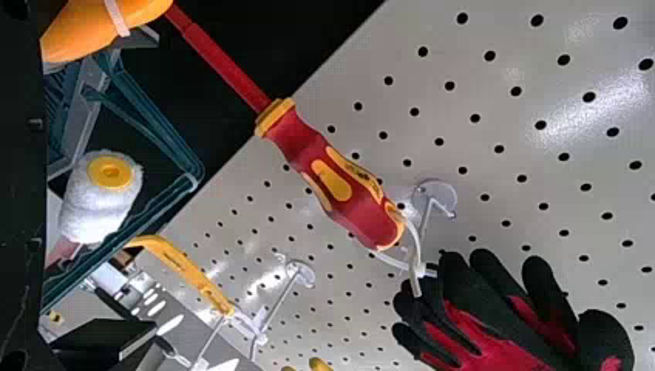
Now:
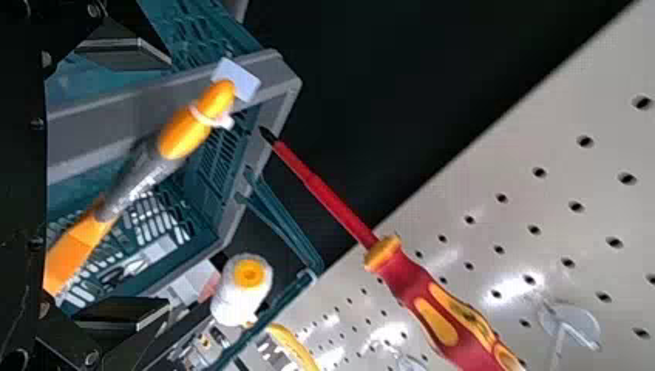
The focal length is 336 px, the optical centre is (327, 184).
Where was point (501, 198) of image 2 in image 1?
[387, 81]
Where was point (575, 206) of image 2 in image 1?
[448, 85]
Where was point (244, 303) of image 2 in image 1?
[107, 206]
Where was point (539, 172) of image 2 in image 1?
[422, 52]
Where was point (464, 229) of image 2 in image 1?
[352, 117]
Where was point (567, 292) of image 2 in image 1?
[435, 170]
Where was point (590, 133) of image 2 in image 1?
[466, 9]
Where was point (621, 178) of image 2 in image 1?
[485, 56]
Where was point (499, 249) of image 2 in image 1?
[383, 135]
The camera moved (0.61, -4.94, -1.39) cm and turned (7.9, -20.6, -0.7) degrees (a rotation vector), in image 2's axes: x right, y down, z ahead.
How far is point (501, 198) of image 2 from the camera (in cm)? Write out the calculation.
Match in image 1: (387, 81)
Lens distortion: small
Without the rotation = (387, 81) rotated by (-7.9, 20.6, 0.7) degrees = (523, 121)
Parallax in y = 121 - 198 = -77 px
Pixels from centre = 121 - 184 = -63 px
Depth = (focal length * move down - pixels from centre * move ahead) / parallax = (336 * (-4.94) - (-63) * (-1.39)) / (-77) = (-1659.84 - 87.57) / (-77) = -1747.41 / (-77) = 22.7 cm
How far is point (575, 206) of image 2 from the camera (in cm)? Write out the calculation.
Match in image 1: (448, 85)
Lens distortion: small
Without the rotation = (448, 85) rotated by (-7.9, 20.6, 0.7) degrees = (606, 120)
Parallax in y = 120 - 206 = -86 px
Pixels from centre = 120 - 184 = -64 px
Depth = (focal length * move down - pixels from centre * move ahead) / parallax = (336 * (-4.94) - (-64) * (-1.39)) / (-86) = (-1659.84 - 88.96) / (-86) = -1748.8 / (-86) = 20.3 cm
